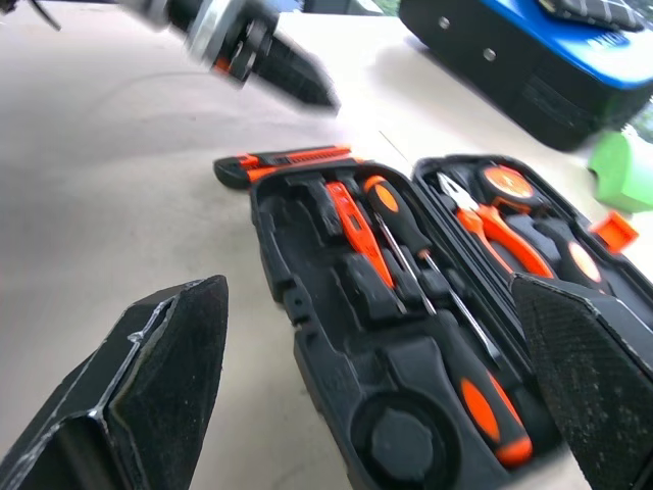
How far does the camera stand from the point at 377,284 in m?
0.27

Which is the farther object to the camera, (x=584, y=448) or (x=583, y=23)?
(x=583, y=23)

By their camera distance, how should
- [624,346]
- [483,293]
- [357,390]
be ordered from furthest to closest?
[483,293], [357,390], [624,346]

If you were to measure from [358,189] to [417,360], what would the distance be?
0.499 feet

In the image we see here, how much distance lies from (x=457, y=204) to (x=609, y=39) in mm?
324

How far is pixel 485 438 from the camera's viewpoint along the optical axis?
21.3 centimetres

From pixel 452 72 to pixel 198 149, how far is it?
1.344ft

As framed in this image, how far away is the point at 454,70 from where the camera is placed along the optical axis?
0.58m

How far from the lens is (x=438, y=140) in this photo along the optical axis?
444mm

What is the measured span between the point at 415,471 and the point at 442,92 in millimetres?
472

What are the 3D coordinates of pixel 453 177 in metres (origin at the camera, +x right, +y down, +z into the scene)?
(0.118, -0.063, 0.363)

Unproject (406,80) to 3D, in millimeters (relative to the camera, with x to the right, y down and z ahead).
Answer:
(112, -221, 533)

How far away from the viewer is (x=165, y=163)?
12.97 inches

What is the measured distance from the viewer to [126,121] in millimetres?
356

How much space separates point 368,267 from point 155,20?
23.5 cm

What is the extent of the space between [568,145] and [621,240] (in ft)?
0.60

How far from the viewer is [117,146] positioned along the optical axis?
0.33 m

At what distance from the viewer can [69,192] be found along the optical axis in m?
0.29

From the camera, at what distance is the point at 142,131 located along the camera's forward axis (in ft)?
1.15

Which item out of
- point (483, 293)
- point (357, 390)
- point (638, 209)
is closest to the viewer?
point (357, 390)

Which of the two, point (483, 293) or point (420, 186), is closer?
point (483, 293)

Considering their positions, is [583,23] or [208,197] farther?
[583,23]

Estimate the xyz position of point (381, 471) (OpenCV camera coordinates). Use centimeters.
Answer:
(2.9, 10.9, 19.6)
